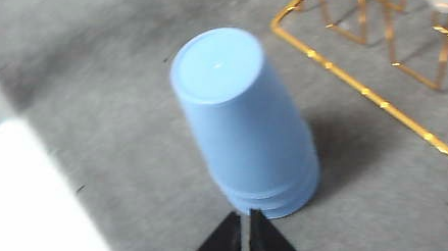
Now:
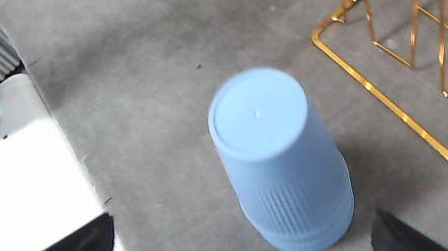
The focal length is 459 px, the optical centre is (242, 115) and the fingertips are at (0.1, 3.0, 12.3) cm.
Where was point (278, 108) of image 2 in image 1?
[236, 59]
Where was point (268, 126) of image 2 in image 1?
[227, 73]
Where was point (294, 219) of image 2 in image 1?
[259, 173]
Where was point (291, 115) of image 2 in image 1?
[248, 62]
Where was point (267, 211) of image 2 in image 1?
[233, 165]
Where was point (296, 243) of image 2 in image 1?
[265, 203]
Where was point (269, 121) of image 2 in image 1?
[228, 70]
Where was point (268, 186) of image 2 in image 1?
[231, 133]
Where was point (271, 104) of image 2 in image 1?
[230, 56]
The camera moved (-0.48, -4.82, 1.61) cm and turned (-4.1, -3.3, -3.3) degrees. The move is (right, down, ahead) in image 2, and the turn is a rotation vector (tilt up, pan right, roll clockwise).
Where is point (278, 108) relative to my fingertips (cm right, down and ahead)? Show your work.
Same point in image 1: (236, 59)
Lens distortion: small
Without the rotation = (236, 59) rotated by (4.1, 3.3, 3.3) degrees = (267, 26)
Shift in y = 26 − 108 = -82 px
Pixels from centre = 26 − 115 = -89 px
Depth = (focal length × move down − pixels from centre × move ahead) ÷ shift = (459 × (-4.82) − (-89) × 1.61) ÷ (-82) = (-2212.38 − (-143.29)) ÷ (-82) = -2069.09 ÷ (-82) = 25.2 cm
Right of the camera = (x − centre x) × depth ÷ focal length = (278 − 242) × 25.2 ÷ 459 = 2.0 cm
Down from the camera = (y − centre y) × depth ÷ focal length = (108 − 115) × 25.2 ÷ 459 = -0.4 cm
Offset = (right, down, depth) − fingertips = (2.0, -0.4, 25.2) − (0.1, 3.0, 12.3) = (1.9, -3.4, 12.9) cm
If I closed now, would that point be between the fingertips? no
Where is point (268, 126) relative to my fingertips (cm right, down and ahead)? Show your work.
Same point in image 1: (227, 73)
Lens distortion: small
Without the rotation = (227, 73) rotated by (4.1, 3.3, 3.3) degrees = (257, 40)
Shift in y = 40 − 126 = -86 px
Pixels from centre = 40 − 115 = -75 px
Depth = (focal length × move down − pixels from centre × move ahead) ÷ shift = (459 × (-4.82) − (-75) × 1.61) ÷ (-86) = (-2212.38 − (-120.75)) ÷ (-86) = -2091.63 ÷ (-86) = 24.3 cm
Right of the camera = (x − centre x) × depth ÷ focal length = (268 − 242) × 24.3 ÷ 459 = 1.4 cm
Down from the camera = (y − centre y) × depth ÷ focal length = (126 − 115) × 24.3 ÷ 459 = 0.6 cm
Offset = (right, down, depth) − fingertips = (1.4, 0.6, 24.3) − (0.1, 3.0, 12.3) = (1.3, -2.4, 12.0) cm
If I closed now, would that point be between the fingertips? no
